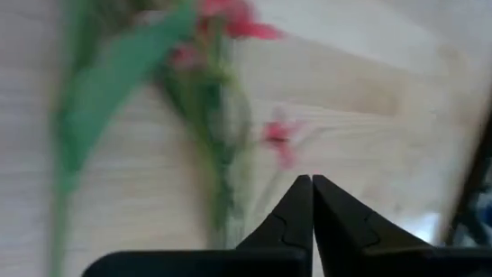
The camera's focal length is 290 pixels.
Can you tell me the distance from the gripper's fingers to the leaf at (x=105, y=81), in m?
Approximately 0.110 metres
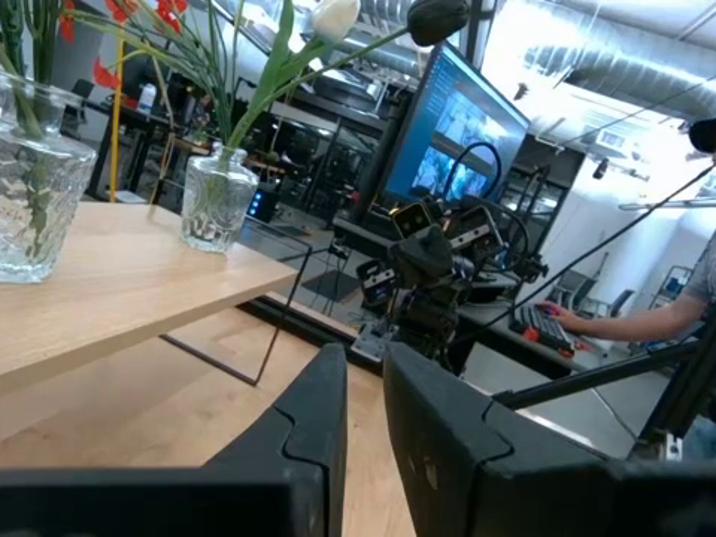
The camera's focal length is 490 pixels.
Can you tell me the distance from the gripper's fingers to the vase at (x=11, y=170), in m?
Approximately 0.221 metres
